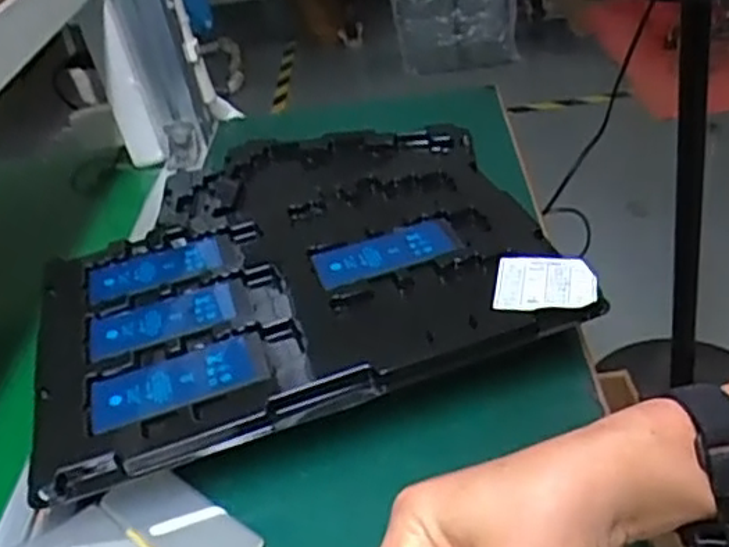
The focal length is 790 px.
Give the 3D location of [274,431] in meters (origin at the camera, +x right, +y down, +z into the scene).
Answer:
(-0.049, 0.085, 0.436)

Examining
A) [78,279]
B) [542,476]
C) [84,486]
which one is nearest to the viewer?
[542,476]

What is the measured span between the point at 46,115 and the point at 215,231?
313 mm

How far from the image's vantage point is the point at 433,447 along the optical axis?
0.452 meters

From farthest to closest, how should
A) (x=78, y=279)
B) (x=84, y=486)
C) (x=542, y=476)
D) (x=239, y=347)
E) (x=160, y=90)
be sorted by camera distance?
(x=160, y=90), (x=78, y=279), (x=239, y=347), (x=84, y=486), (x=542, y=476)

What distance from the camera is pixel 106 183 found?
82.9cm

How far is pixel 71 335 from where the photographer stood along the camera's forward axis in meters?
0.509

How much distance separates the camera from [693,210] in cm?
126.6

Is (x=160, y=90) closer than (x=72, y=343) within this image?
No

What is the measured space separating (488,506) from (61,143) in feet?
2.049

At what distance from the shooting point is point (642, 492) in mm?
311

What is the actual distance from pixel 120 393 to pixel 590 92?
7.186 feet

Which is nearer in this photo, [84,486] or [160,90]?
[84,486]

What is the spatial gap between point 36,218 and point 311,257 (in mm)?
386

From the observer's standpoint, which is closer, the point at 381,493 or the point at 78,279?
the point at 381,493

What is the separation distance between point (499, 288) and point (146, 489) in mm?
234

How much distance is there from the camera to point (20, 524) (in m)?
0.425

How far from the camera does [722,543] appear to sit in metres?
0.309

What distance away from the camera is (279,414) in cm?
43.7

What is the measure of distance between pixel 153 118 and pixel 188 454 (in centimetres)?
41.5

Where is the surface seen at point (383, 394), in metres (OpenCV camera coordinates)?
(0.011, 0.068, 0.444)

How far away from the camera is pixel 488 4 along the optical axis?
95.78 inches

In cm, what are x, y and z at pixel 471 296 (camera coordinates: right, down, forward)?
(6.7, 1.4, 49.3)
